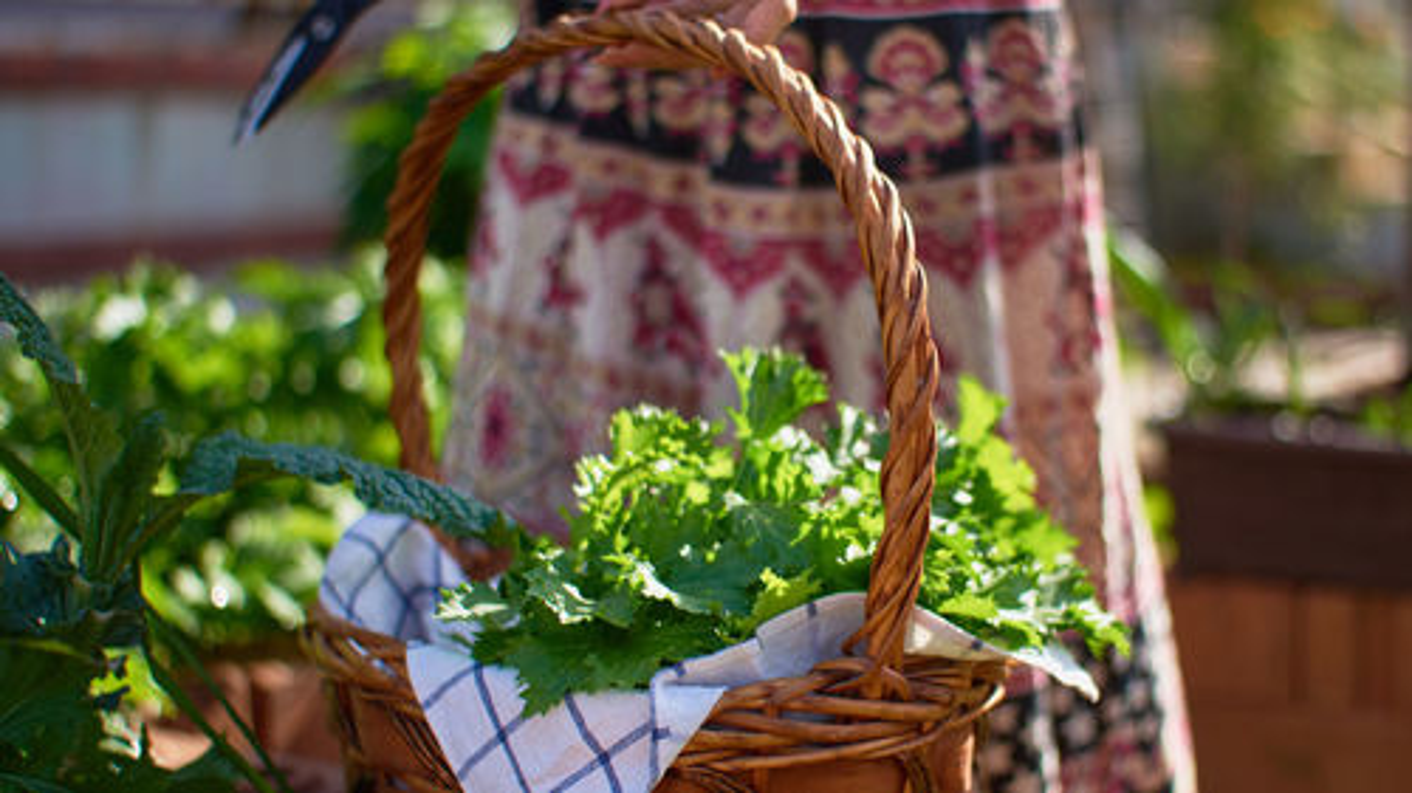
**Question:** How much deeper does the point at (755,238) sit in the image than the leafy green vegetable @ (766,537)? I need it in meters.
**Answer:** about 0.17 metres

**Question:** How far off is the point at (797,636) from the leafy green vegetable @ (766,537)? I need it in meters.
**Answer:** about 0.05 metres

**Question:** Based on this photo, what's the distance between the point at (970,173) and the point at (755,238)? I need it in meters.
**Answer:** about 0.12 metres

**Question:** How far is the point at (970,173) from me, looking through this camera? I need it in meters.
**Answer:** about 1.27 metres

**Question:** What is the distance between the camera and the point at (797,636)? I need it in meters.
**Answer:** about 1.08 metres

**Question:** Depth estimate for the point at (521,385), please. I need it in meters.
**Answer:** about 1.34 metres

